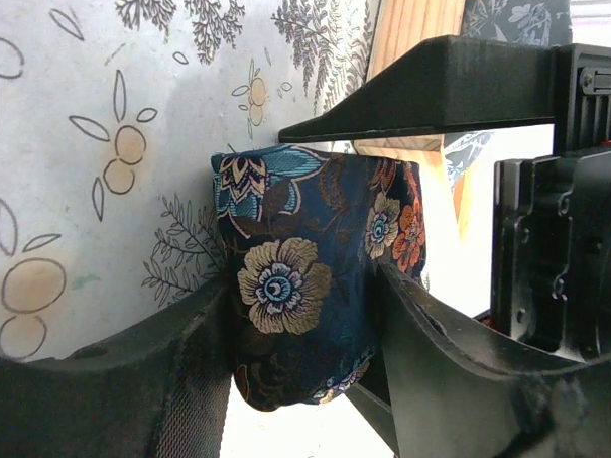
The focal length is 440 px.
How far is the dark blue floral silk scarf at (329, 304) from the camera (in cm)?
12.8
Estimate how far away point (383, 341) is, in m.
0.135
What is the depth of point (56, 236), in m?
0.087
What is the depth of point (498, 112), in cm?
12.2
